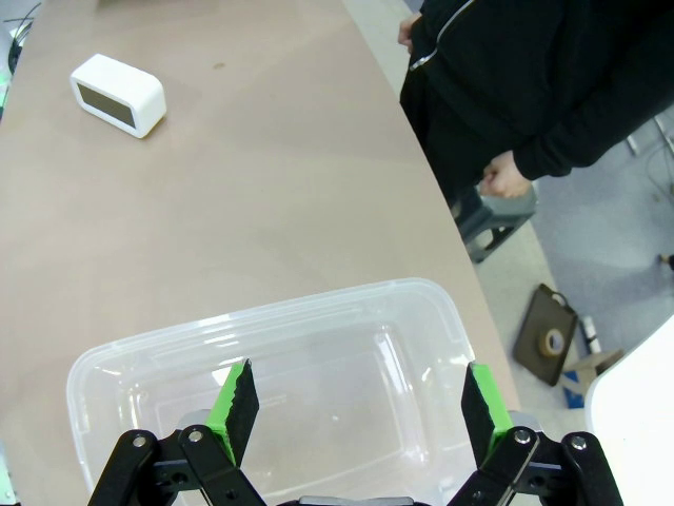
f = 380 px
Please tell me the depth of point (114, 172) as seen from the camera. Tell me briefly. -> Roughly 395 mm from the viewpoint.
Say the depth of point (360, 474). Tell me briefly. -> Looks like 346 mm.
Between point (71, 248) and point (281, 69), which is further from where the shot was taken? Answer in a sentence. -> Point (281, 69) is further.
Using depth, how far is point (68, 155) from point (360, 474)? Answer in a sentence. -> I get 509 mm.
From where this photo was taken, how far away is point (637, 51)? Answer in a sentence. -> It's about 336 mm away.
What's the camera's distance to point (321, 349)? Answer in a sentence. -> I'd estimate 382 mm.
